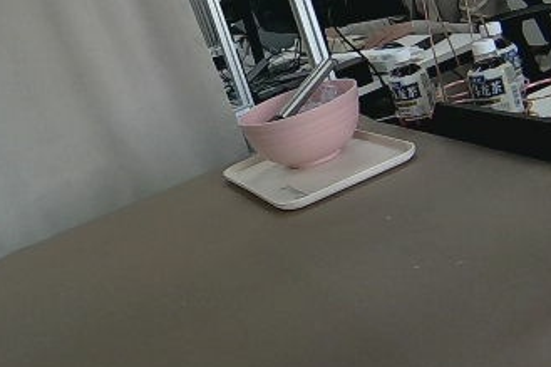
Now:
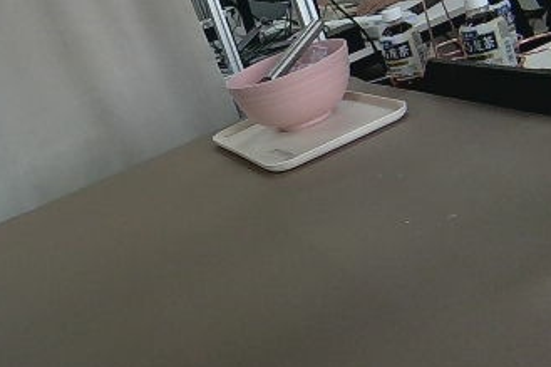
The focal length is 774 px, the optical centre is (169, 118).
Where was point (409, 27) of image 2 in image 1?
[417, 68]
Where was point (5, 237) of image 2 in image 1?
[18, 266]
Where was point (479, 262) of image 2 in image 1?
[486, 310]
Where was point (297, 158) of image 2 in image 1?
[307, 197]
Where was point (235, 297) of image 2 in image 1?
[247, 337]
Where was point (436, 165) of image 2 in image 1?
[444, 209]
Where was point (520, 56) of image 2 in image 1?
[526, 100]
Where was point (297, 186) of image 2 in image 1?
[307, 225]
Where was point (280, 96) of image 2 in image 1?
[291, 134]
